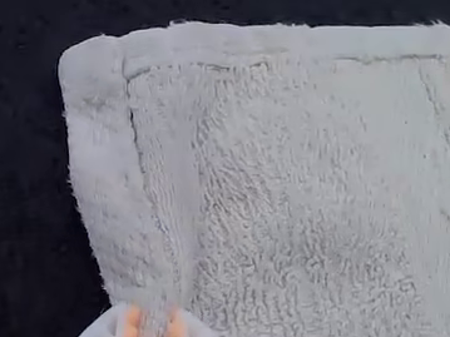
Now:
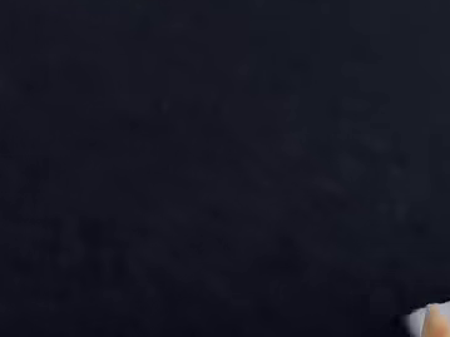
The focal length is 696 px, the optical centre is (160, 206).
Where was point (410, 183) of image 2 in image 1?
out of view
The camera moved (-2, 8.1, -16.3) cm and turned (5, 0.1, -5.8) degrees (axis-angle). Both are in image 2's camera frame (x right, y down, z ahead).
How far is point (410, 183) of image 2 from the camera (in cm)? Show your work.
In image 1: out of view, so can't triangulate
Depth by eye: about 26.3 cm
